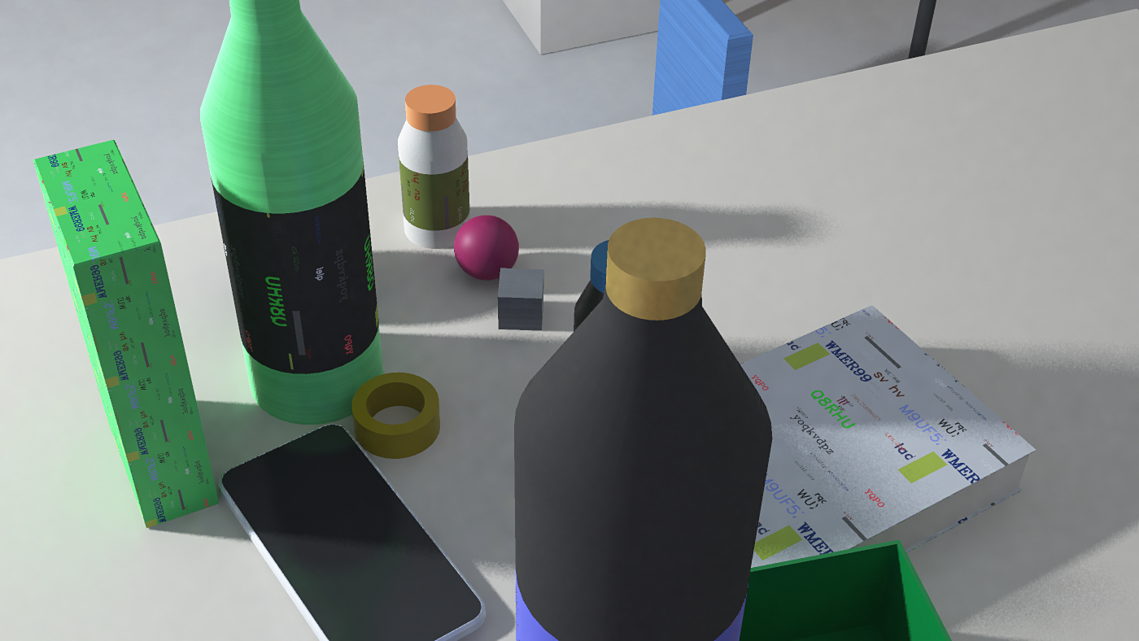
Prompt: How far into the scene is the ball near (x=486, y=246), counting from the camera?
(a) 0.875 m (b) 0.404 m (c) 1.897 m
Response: a

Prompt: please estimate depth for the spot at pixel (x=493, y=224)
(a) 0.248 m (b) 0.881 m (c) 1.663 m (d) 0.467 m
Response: b

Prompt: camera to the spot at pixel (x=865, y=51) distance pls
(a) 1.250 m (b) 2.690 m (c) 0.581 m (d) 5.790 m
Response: b

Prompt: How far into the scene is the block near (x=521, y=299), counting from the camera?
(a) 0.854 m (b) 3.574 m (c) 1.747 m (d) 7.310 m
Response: a

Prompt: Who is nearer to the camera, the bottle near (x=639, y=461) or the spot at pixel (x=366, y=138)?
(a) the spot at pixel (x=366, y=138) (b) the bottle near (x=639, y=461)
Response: b

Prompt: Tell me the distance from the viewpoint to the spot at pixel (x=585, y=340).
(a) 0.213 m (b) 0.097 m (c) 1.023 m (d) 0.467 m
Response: d

